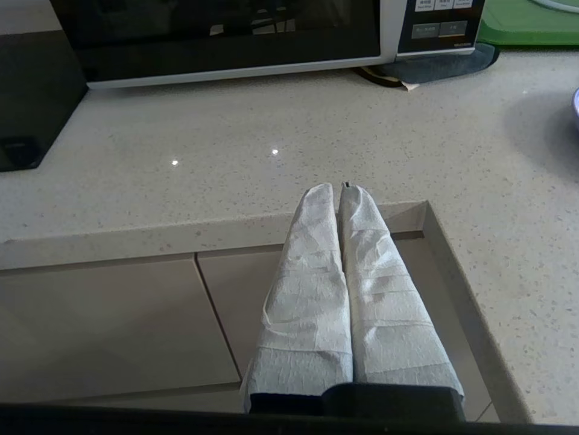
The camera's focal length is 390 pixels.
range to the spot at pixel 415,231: 0.338 metres
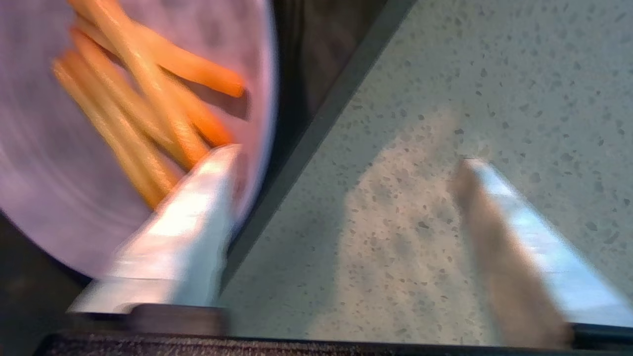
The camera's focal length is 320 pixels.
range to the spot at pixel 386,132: 0.159 metres
